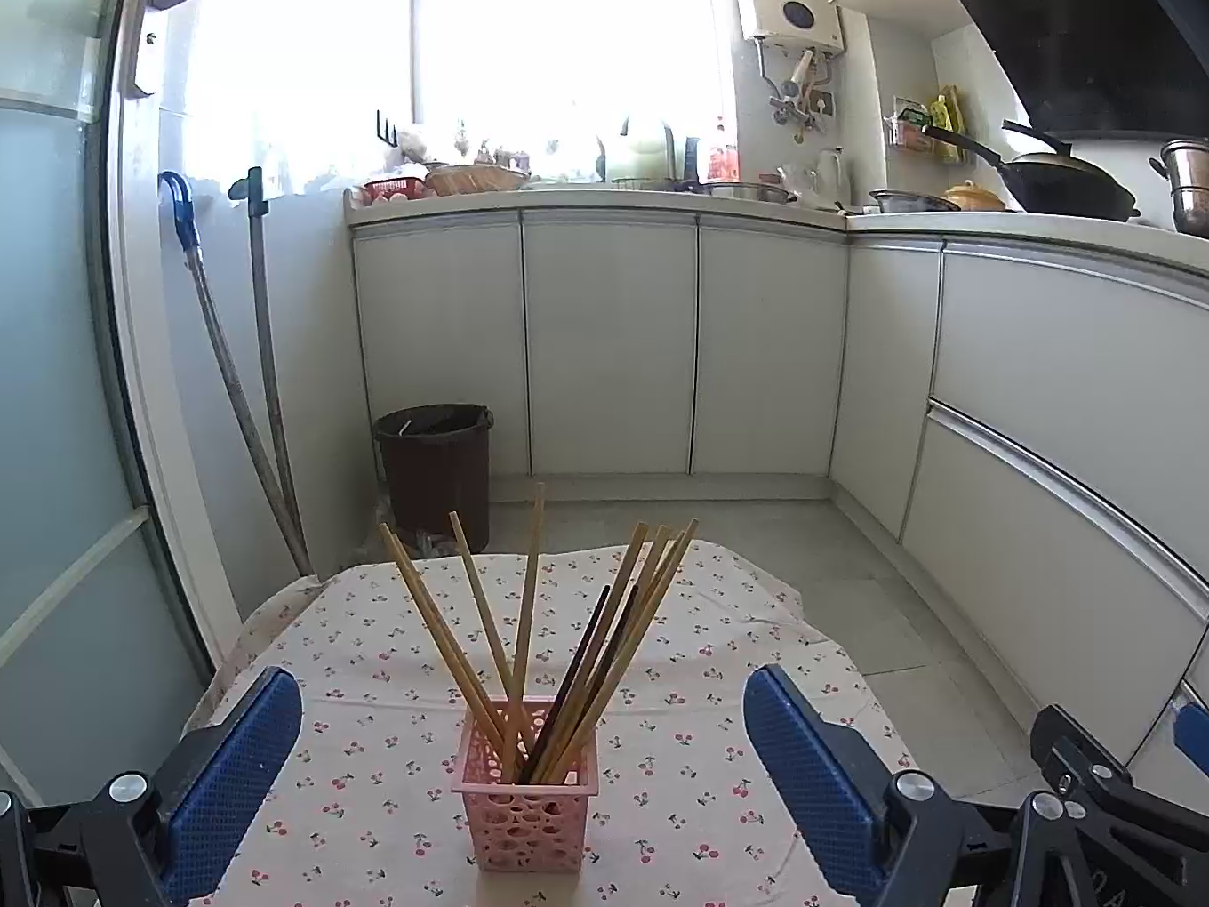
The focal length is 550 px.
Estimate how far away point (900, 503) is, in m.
0.971
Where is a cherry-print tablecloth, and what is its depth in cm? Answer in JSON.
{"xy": [366, 875], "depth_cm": 29.8}
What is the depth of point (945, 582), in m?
0.813
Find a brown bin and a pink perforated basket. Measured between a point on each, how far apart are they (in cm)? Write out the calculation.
Brown bin: pixel (437, 475), depth: about 107.3 cm
Pink perforated basket: pixel (531, 817), depth: about 27.3 cm
Offset across the image: about 31.0 cm
Depth offset = 107.3 - 27.3 = 80.0 cm
Straight-line distance = sqrt(offset across the image^2 + depth offset^2) = sqrt(31.0^2 + 80.0^2) = 85.8 cm
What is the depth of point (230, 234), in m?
0.645
